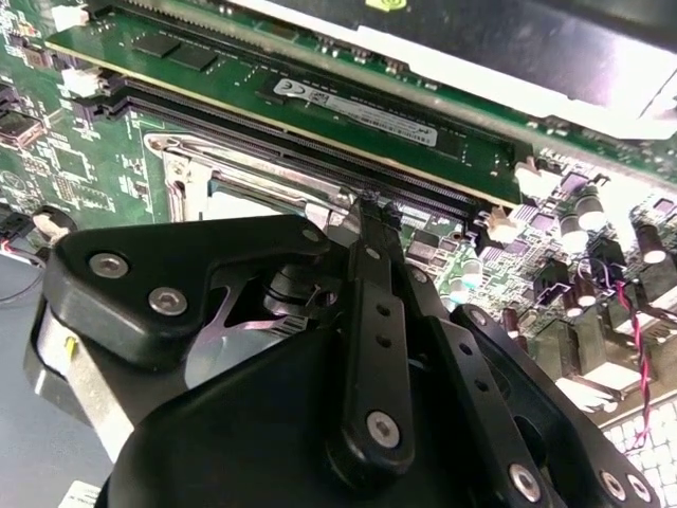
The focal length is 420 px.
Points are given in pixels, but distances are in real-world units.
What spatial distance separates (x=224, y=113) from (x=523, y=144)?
9.8cm

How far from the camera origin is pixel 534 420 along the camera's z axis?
0.312 ft

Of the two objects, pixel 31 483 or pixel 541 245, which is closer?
pixel 541 245

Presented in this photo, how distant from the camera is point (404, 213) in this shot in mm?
164

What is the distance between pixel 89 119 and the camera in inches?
5.63

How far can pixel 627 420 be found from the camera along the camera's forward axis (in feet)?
0.53

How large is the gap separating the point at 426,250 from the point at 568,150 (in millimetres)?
110

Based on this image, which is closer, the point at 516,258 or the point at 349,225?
the point at 349,225

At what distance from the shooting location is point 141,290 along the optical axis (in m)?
0.07

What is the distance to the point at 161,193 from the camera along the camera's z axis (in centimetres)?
19.0

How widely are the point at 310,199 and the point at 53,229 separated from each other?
152 millimetres

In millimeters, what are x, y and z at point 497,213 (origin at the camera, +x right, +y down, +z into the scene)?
(52, -13, 136)

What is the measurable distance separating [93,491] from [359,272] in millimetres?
178

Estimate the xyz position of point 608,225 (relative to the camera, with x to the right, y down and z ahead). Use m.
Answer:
(0.094, -0.009, 0.144)

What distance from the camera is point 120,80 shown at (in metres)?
0.14

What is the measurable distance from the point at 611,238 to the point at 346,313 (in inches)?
4.44

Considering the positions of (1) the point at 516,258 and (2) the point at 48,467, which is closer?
(1) the point at 516,258

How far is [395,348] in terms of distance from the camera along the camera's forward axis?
0.08 meters

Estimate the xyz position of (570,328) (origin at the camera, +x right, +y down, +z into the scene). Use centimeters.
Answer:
(10.1, 3.3, 18.1)

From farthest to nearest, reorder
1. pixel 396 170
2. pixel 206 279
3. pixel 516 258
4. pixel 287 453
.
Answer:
1. pixel 516 258
2. pixel 396 170
3. pixel 206 279
4. pixel 287 453

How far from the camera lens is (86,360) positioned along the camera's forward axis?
6.9 cm

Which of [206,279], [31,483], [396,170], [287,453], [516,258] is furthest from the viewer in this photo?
[31,483]

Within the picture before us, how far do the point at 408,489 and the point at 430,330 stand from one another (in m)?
0.04
